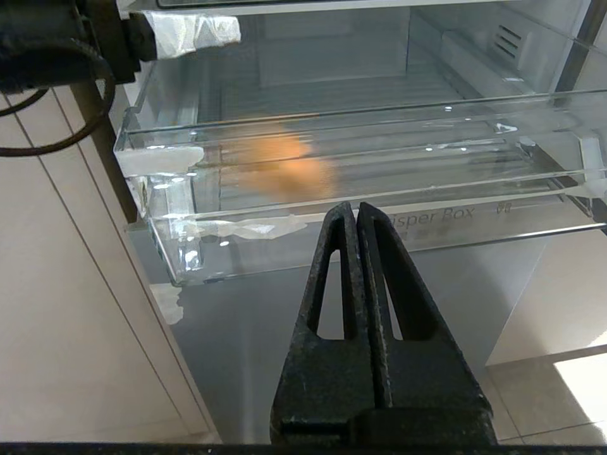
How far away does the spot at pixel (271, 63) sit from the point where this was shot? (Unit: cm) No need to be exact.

61 cm

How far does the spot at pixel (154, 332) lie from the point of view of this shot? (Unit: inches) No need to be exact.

32 in

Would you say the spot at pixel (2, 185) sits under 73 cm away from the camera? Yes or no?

Yes

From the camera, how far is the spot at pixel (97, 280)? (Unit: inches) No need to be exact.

27 in

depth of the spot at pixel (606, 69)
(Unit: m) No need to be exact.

0.38 m

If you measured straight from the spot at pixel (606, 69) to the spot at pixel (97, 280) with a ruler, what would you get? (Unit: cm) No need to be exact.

75 cm

